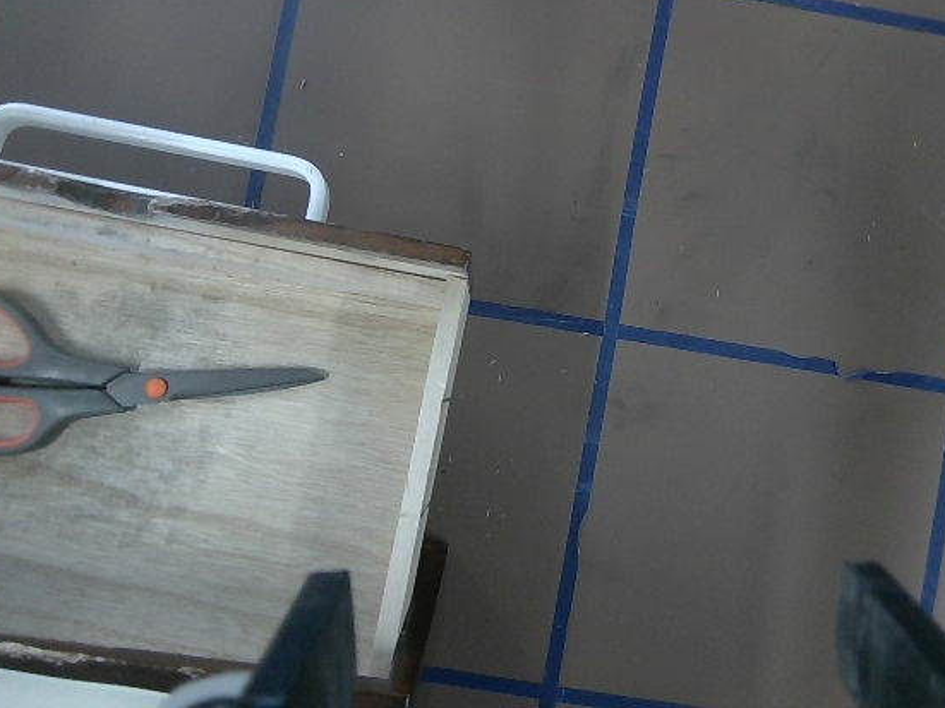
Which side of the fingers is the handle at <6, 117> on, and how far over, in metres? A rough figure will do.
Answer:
0.26 m left, more or less.
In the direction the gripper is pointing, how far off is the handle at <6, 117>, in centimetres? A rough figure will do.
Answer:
Something like 22 cm.
